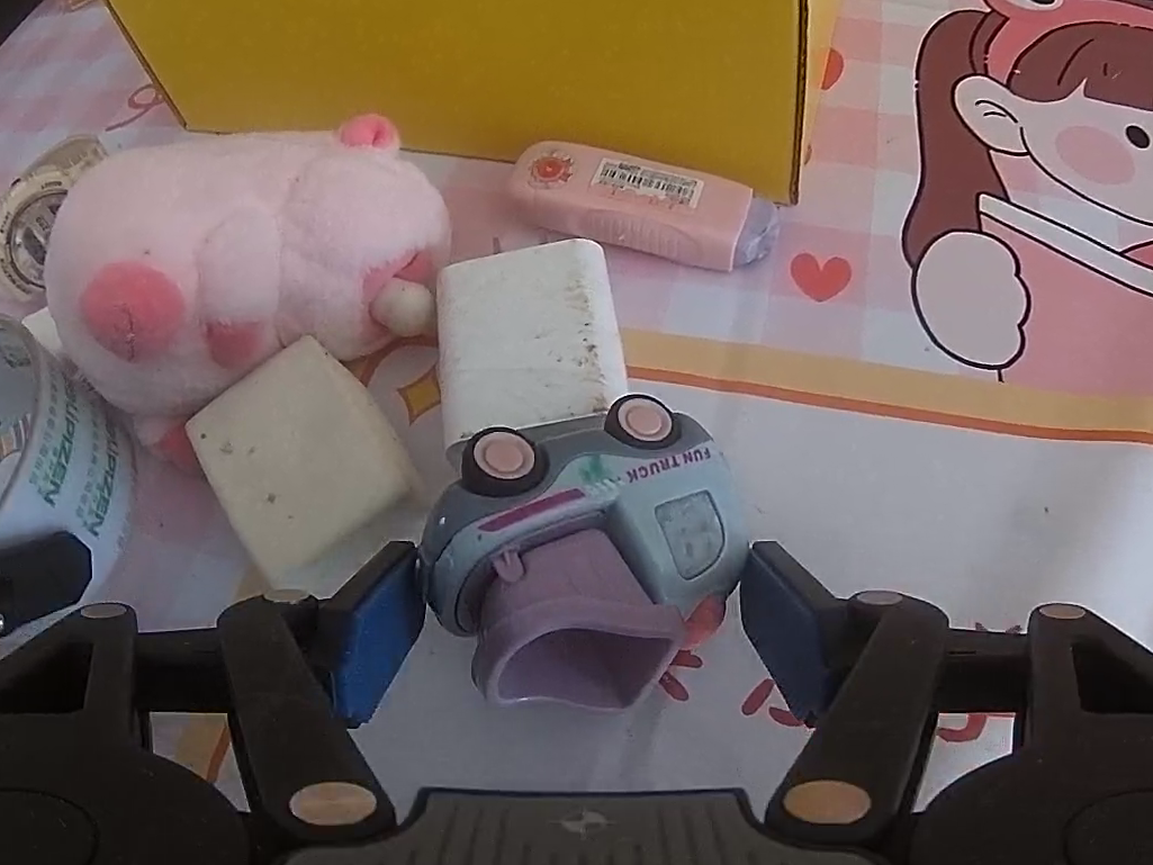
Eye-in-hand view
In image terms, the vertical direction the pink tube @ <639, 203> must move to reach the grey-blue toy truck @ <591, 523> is down.
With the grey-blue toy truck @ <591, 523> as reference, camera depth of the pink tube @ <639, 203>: farther.
